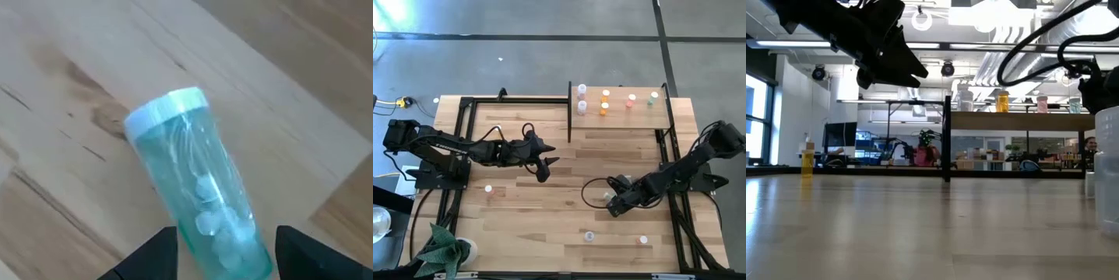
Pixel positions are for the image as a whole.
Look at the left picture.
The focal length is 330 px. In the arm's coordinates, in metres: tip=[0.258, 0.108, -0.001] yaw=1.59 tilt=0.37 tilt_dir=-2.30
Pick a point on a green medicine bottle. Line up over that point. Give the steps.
Green medicine bottle: pixel (200, 232)
Where the gripper would land: (233, 238)
Offset right in the picture ≈ -0.010 m
Offset up in the picture ≈ 0.002 m
Picture right, in the arm's axes = (cos(yaw), sin(yaw)) = (cos(1.59), sin(1.59)) = (-0.019, 1.000)
Picture up, in the arm's axes = (-sin(yaw), cos(yaw)) = (-1.000, -0.019)
Move = offset right * picture right + offset up * picture up = -0.010 * (-0.019, 1.000) + 0.002 * (-1.000, -0.019) = (-0.002, -0.010) m
Goal = tip + move = (0.258, 0.108) + (-0.002, -0.010) = (0.256, 0.098) m
Length of the move = sqrt((-0.002)^2 + (-0.010)^2) = 0.010 m
Lined up before the move (within 0.02 m)? 0.010 < 0.02, so yes
